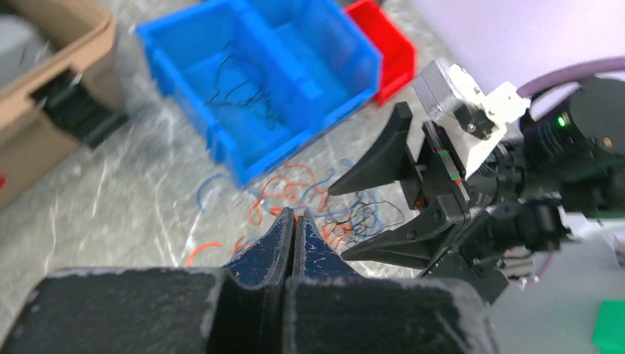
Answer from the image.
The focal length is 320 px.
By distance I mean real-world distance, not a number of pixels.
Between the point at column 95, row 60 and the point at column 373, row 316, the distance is 38.5 centimetres.
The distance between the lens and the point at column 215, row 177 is 48.9 centimetres.
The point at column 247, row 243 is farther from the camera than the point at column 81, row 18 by 13.6 centimetres.
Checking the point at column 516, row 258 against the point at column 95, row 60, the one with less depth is the point at column 95, row 60.
